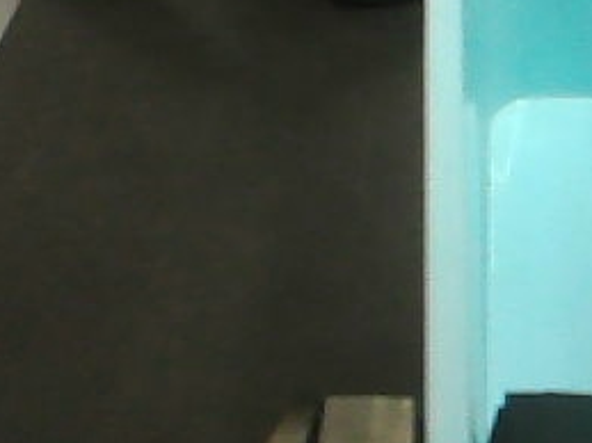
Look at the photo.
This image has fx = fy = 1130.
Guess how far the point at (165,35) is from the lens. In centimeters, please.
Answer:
roughly 75.4 cm
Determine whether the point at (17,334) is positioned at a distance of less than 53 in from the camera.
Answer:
yes
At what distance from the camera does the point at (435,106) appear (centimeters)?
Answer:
roughly 12.3 cm
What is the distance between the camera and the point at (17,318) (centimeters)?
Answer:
roughly 60.0 cm
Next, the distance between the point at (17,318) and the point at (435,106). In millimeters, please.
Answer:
roughly 505 mm
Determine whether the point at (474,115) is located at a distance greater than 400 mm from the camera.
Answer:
no
